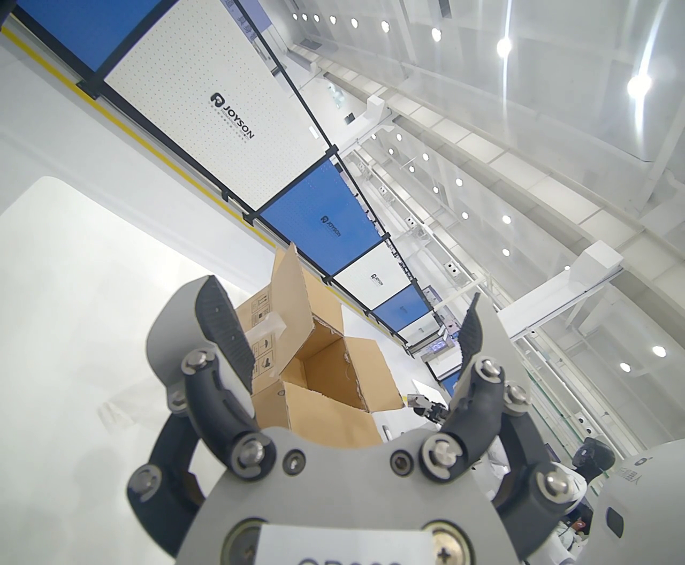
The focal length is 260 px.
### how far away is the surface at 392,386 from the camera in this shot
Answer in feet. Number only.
2.3

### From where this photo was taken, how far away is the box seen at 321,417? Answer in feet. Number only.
1.4

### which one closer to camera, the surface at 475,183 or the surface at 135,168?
surface at 135,168

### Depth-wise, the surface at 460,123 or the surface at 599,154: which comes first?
surface at 599,154

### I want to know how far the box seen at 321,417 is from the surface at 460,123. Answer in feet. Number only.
35.8

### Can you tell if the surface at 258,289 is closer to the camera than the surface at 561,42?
yes

